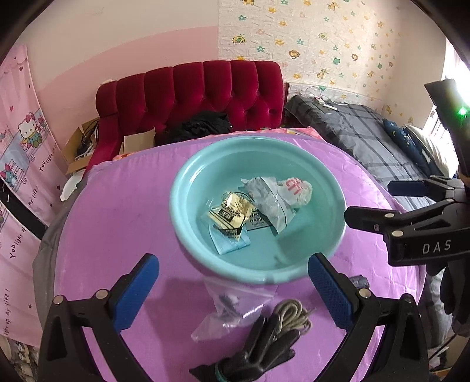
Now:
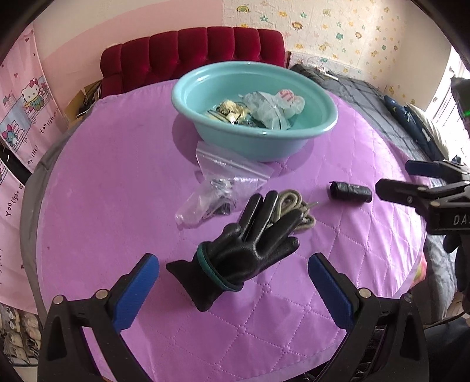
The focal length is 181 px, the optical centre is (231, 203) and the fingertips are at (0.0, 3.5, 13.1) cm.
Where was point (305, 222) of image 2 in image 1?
[304, 327]
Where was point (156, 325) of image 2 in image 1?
out of view
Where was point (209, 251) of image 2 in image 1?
[224, 370]
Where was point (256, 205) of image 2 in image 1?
[260, 329]
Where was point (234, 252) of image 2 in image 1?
[243, 369]
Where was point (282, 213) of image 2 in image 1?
[283, 326]
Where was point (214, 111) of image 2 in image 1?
[217, 214]
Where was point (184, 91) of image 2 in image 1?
[181, 195]
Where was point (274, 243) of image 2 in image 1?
[274, 358]
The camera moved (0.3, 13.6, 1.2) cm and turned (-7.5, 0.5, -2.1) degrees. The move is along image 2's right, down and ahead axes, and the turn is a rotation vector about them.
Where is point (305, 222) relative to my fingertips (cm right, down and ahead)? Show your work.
In image 1: (304, 327)
Lens distortion: too large to triangulate
Depth by eye ≈ 21.9 cm
Right of the camera ≈ 9.6 cm
Down from the camera ≈ 2.4 cm
Offset = (right, down, depth) - fingertips = (9.6, 2.4, 21.9) - (0.0, 3.5, 13.1) = (9.6, -1.1, 8.8) cm
Between the fingers? no
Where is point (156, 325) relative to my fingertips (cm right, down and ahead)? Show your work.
In image 1: out of view, so can't triangulate
Depth by eye ≈ 16.4 cm
Right of the camera ≈ -8.9 cm
Down from the camera ≈ 14.5 cm
Offset = (right, down, depth) - fingertips = (-8.9, 14.5, 16.4) - (0.0, 3.5, 13.1) = (-8.9, 11.0, 3.3) cm
Between the fingers? no
